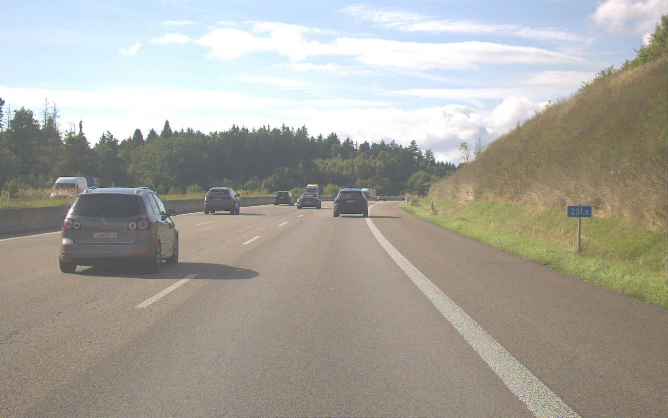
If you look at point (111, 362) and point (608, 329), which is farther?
point (608, 329)

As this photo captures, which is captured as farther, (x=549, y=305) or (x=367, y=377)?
(x=549, y=305)

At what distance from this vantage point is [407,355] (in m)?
11.0

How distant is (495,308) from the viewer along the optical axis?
50.3ft

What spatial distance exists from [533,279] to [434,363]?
1015cm

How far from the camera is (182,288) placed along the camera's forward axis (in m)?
18.1

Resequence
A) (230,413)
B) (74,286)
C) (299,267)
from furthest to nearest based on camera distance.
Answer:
(299,267) → (74,286) → (230,413)

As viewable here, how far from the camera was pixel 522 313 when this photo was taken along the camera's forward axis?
48.1 feet

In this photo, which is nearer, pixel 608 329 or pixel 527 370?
pixel 527 370

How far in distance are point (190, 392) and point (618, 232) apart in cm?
2591

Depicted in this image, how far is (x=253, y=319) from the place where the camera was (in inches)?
551

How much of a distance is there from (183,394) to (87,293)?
878cm

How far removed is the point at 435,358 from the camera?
11.0 meters

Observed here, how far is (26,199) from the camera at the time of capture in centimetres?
4315

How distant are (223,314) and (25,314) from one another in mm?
2369

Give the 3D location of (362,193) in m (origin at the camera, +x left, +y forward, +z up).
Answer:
(-1.69, 65.92, 0.61)

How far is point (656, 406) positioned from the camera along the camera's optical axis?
27.8ft

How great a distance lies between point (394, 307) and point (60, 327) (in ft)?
14.7

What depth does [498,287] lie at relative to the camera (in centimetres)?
1865

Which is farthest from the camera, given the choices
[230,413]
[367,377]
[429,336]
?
[429,336]

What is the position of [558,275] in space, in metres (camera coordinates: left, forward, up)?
(-4.01, 21.06, -1.24)

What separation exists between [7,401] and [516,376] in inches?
158

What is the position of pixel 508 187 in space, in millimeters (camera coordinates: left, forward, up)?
(-9499, 64094, 941)
